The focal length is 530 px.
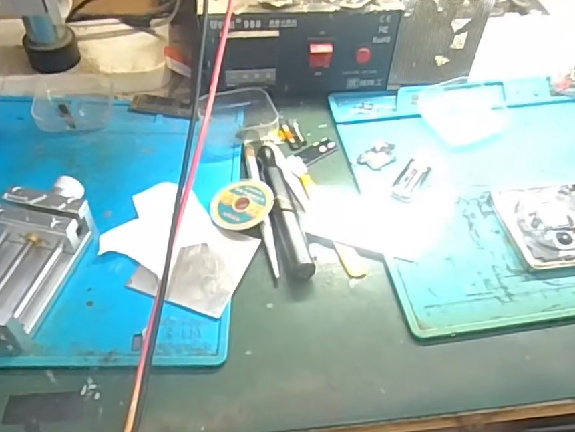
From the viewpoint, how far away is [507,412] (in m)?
0.30

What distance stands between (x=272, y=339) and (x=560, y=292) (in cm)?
19.2

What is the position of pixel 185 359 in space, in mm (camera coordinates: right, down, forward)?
(-60, 84, 313)

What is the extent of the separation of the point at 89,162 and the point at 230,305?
176 millimetres

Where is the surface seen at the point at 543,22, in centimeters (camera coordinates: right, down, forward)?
(28.3, -21.3, 58.7)

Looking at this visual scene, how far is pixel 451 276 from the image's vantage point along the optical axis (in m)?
0.36

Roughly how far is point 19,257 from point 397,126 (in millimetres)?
307

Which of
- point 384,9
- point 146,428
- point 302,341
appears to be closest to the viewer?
point 146,428

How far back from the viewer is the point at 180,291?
0.34m

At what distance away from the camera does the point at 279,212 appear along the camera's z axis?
0.38 metres

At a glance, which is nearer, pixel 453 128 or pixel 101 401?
pixel 101 401

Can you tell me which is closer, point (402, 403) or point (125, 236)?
point (402, 403)

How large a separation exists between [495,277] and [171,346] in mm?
215

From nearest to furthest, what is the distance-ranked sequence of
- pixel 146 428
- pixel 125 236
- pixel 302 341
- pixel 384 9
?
pixel 146 428
pixel 302 341
pixel 125 236
pixel 384 9

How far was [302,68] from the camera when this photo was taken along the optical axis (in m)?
0.45

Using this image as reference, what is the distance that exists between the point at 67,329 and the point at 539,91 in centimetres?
44.3

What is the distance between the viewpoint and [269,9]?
41.8 centimetres

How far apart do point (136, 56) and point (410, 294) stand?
1.063ft

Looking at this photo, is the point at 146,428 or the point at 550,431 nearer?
the point at 146,428

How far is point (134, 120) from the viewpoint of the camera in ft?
1.49

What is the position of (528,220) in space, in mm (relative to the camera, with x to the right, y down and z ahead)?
(172, 3, 379)

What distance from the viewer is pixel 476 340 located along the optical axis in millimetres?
325

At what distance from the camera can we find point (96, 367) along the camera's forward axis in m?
0.31
